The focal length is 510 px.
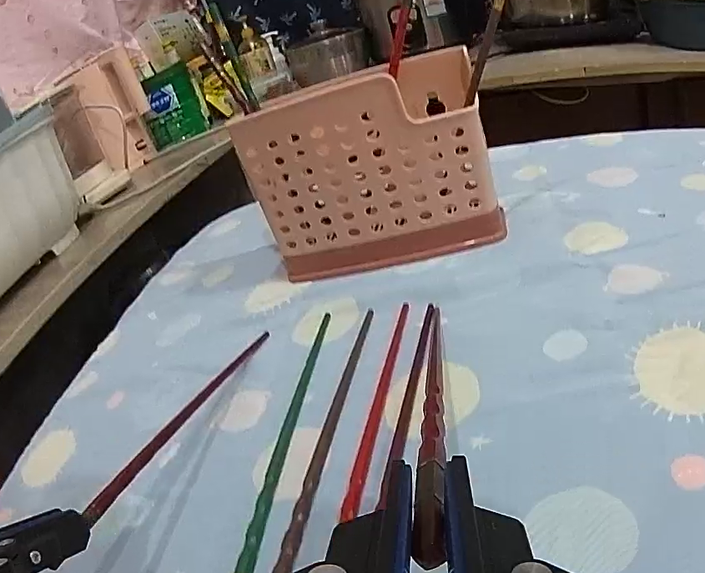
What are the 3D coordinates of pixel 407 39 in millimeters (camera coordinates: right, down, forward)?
(101, -536, 1026)

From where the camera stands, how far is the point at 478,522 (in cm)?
8.6

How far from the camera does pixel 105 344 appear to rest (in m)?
0.481

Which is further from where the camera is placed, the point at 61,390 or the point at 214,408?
the point at 61,390

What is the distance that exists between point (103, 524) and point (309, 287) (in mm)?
239

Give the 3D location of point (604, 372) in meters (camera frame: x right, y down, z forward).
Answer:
(0.127, 0.042, 0.238)

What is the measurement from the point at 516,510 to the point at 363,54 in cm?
109.3

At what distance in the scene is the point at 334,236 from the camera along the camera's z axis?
41.2 centimetres

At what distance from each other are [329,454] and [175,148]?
82.5 cm

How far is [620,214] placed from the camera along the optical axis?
35.7 centimetres

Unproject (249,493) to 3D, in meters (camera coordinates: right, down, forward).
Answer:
(-0.057, 0.108, 0.257)

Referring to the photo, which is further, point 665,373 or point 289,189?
point 289,189

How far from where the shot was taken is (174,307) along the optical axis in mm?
487

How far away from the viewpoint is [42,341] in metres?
0.790

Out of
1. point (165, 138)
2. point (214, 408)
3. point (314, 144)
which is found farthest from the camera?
point (165, 138)

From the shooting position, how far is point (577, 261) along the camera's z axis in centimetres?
32.4

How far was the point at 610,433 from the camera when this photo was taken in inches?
8.16

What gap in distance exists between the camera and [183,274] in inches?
21.48

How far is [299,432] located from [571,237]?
0.768 feet

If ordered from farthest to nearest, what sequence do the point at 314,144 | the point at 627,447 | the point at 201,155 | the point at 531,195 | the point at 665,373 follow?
the point at 201,155 → the point at 531,195 → the point at 314,144 → the point at 665,373 → the point at 627,447

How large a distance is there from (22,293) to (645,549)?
2.157ft

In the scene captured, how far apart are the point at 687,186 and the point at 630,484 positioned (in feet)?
0.979

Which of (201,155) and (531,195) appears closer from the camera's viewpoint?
(531,195)
